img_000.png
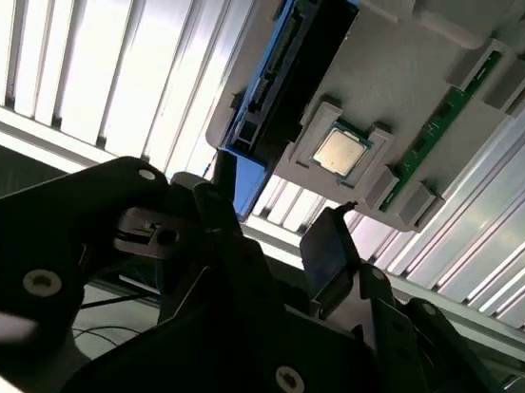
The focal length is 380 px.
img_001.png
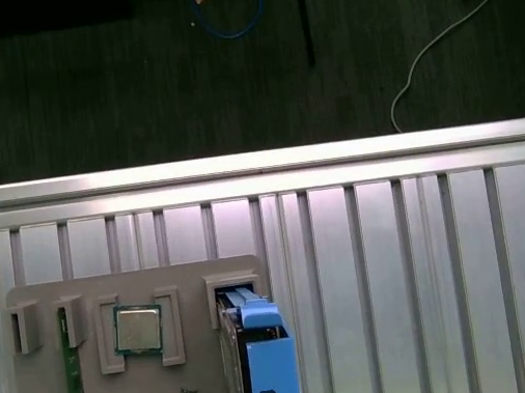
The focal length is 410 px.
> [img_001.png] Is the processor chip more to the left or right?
Left.
